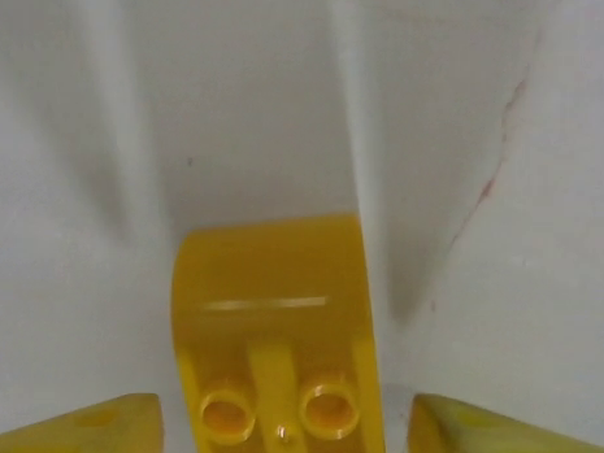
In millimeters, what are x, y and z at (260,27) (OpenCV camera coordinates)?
(-7, -32, 83)

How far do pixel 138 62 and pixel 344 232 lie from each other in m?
0.045

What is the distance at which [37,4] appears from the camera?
8.4cm

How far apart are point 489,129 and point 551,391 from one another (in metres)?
0.052

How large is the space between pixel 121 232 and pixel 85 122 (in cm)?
2.1

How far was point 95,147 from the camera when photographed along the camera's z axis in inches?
3.55

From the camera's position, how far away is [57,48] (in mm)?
86

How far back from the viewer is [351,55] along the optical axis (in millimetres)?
83

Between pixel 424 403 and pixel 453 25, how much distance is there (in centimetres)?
6.2

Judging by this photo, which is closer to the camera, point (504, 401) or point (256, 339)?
point (256, 339)

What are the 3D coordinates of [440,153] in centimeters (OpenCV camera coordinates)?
(2.3, -1.2, 8.7)

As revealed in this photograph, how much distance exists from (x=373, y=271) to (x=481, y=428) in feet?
0.101

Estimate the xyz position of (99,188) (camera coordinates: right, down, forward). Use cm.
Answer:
(-3.7, -0.7, 9.2)

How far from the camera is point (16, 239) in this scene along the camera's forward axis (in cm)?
9.6

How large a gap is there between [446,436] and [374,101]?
5.4cm

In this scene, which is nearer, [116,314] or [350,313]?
[350,313]

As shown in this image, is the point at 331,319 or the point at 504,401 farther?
the point at 504,401

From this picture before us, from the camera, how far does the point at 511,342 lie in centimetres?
9.5

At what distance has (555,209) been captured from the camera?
88 mm

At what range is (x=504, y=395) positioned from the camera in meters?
0.099

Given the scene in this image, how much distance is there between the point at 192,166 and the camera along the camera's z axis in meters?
0.090
